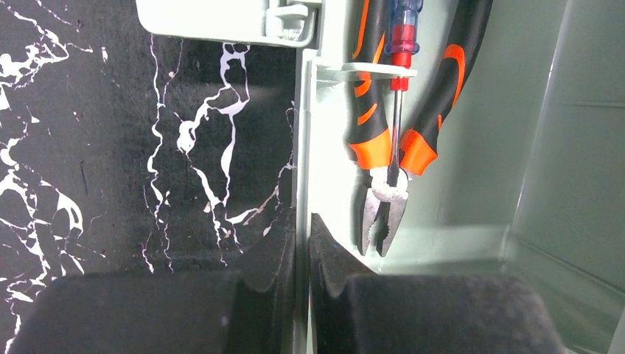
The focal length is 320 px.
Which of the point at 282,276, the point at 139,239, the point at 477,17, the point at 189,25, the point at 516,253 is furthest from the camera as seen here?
the point at 516,253

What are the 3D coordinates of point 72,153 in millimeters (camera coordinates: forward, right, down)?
(192, -143, -16)

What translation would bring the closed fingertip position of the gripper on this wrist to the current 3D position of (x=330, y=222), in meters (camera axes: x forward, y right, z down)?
(0.079, 0.019, 0.012)

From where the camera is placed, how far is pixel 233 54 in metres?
0.194

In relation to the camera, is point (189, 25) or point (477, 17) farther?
point (477, 17)

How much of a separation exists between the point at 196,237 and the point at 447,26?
0.716 feet

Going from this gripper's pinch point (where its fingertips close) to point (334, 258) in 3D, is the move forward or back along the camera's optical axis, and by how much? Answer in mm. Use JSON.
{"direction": "back", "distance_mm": 60}

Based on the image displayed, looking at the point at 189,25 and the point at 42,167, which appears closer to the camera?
the point at 189,25

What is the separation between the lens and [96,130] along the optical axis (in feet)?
0.627

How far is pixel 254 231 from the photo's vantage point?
227 mm

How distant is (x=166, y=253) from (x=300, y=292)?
143 millimetres

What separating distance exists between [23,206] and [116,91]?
0.307 ft

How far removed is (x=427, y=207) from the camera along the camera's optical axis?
249 mm

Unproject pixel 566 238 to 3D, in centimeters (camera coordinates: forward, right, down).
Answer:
(22.1, 18.3, 4.1)

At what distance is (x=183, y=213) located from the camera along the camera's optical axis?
0.705ft

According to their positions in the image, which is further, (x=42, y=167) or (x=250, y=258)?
(x=42, y=167)

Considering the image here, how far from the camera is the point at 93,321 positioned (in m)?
0.030

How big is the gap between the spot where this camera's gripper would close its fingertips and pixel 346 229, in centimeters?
9.1

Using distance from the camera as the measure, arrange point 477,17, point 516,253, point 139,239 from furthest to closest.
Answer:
point 516,253, point 139,239, point 477,17

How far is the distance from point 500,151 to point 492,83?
5.4 centimetres

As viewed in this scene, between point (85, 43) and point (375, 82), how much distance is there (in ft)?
0.551

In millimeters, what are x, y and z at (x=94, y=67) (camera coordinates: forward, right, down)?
(182, -123, -65)

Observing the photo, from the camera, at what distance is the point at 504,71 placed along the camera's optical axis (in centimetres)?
23.0

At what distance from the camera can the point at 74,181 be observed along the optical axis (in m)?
0.196

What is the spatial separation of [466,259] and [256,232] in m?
0.178

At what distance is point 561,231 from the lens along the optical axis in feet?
0.738

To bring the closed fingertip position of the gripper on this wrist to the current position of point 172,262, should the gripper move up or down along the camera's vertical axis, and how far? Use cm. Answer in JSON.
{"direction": "down", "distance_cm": 4.0}
